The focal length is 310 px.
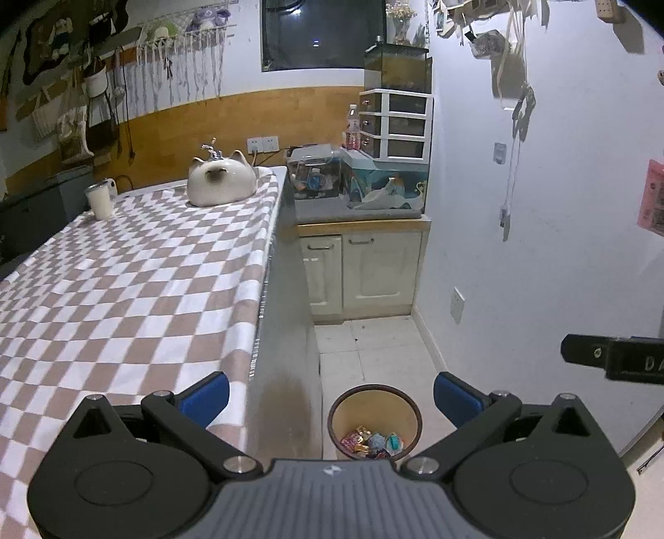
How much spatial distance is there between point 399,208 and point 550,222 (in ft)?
2.502

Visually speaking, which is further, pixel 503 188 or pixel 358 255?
pixel 358 255

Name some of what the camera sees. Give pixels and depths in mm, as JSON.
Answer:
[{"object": "round brown trash bin", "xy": [411, 409], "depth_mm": 803}, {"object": "white wall", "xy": [540, 249], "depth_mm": 584}, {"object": "cream cabinet", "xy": [361, 265], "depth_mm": 1337}, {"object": "brown-and-white checked cloth", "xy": [125, 290], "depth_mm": 382}, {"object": "white cat-shaped ceramic", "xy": [222, 180], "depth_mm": 656}, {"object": "white cup", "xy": [100, 201], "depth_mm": 688}]

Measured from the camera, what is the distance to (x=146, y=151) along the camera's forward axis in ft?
4.598

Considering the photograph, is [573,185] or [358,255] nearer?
[573,185]

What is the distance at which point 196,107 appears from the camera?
1.329 m

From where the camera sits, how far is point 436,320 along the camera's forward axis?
1256 mm

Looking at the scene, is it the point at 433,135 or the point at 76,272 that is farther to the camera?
the point at 433,135

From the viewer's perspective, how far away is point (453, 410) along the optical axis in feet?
0.370

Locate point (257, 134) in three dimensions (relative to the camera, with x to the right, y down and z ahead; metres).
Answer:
(-0.401, -0.909, 1.469)

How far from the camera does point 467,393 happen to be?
10.4cm

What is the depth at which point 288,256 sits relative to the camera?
67.5cm

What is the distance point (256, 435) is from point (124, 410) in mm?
162

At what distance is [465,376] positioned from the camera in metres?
1.001

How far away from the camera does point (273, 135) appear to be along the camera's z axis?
148.3 centimetres

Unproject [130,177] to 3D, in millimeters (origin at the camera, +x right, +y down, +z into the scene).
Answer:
(-1200, -752, 1464)

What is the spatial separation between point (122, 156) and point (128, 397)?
1.829 metres

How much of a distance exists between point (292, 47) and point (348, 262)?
1.241 meters
